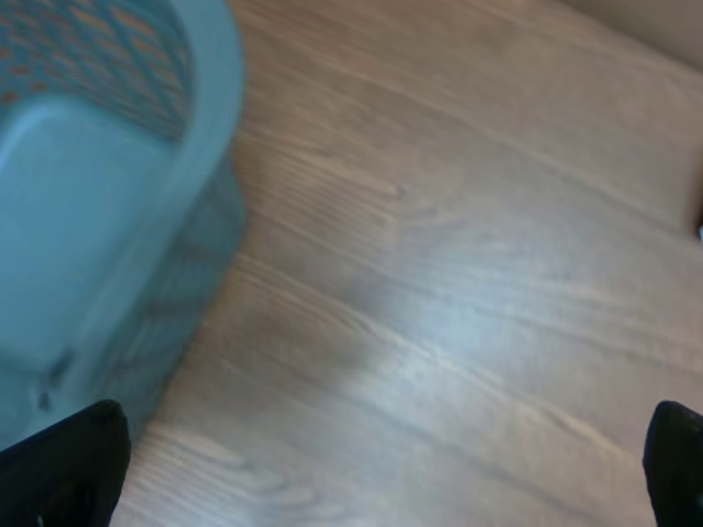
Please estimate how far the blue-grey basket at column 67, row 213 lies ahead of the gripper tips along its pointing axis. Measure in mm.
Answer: 336 millimetres forward.
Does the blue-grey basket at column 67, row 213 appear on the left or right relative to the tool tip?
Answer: I'm going with left.
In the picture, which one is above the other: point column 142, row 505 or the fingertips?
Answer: The fingertips appear above point column 142, row 505 in the picture.
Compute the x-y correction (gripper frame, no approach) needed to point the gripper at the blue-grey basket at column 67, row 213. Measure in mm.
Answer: Go 277 millimetres left and 86 millimetres down.
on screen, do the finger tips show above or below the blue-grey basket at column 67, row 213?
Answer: In the 2D image, the finger tips are below the blue-grey basket at column 67, row 213.
